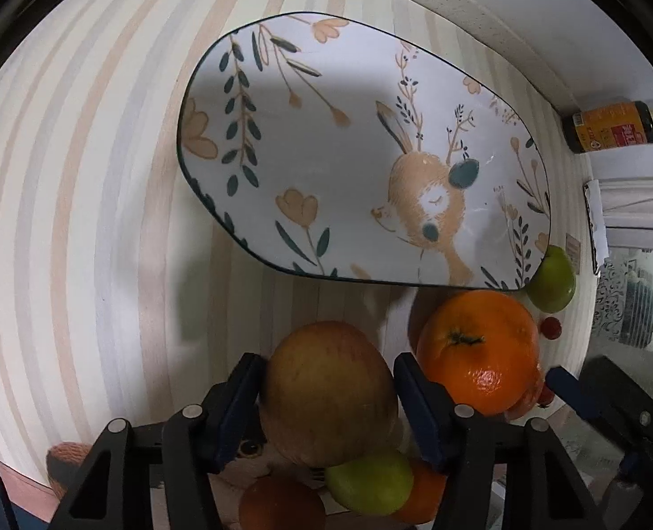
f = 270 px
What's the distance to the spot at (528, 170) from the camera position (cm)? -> 18.3 cm
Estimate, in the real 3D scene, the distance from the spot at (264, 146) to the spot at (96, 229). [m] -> 0.098 m
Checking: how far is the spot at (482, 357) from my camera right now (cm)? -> 11.4 cm
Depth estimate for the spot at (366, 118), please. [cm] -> 14.2 cm
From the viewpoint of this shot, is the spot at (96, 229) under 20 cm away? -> yes
